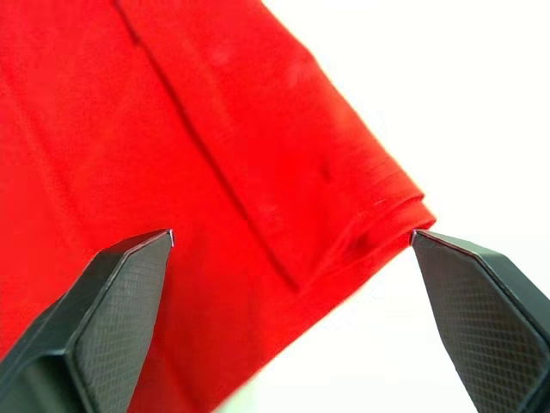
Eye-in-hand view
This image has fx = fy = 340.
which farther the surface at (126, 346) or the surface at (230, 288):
The surface at (230, 288)
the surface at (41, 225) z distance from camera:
11.0cm
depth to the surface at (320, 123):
12.0cm
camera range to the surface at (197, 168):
11.9cm
